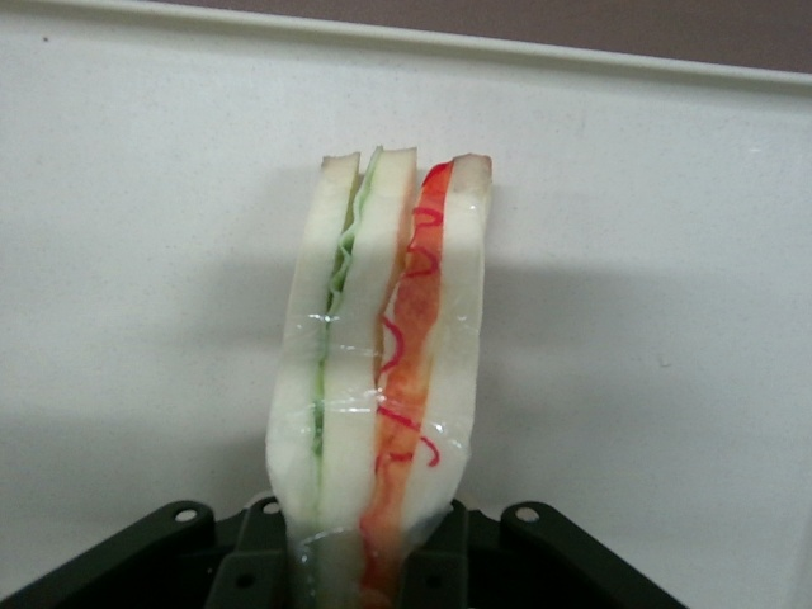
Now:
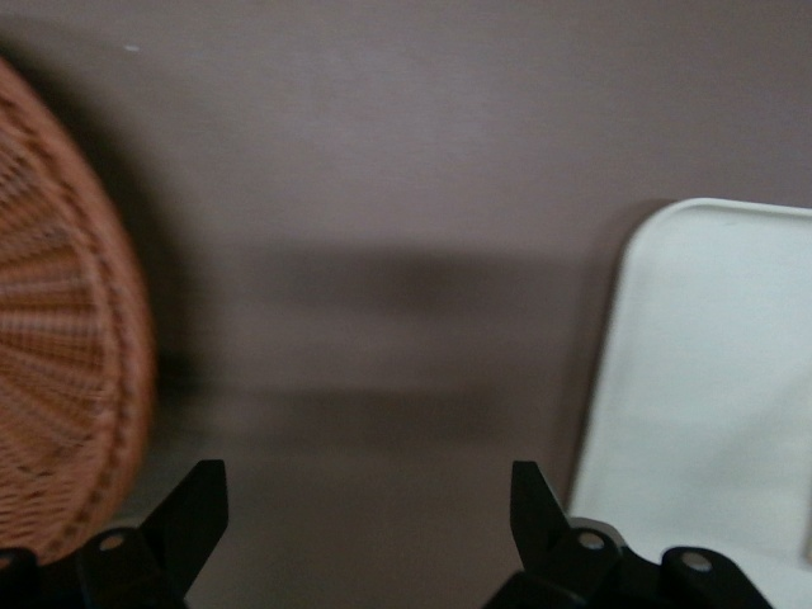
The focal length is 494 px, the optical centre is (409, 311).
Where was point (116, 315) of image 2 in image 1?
out of view
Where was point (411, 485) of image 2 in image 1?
out of view
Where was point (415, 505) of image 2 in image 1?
out of view
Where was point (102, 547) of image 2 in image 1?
on the gripper
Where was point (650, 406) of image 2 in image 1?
[29, 349]
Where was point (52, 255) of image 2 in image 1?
out of view
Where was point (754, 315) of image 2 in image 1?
[145, 197]
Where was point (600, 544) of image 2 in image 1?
on the gripper
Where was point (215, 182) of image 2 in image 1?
out of view
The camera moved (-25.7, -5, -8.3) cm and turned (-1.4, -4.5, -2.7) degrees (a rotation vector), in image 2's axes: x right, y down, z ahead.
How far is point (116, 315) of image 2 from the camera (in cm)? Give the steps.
Same point in image 1: out of view, so can't triangulate
Depth by eye ≈ 20.0 cm
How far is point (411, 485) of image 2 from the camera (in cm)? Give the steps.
Same point in image 1: out of view, so can't triangulate
Depth by eye ≈ 28.8 cm
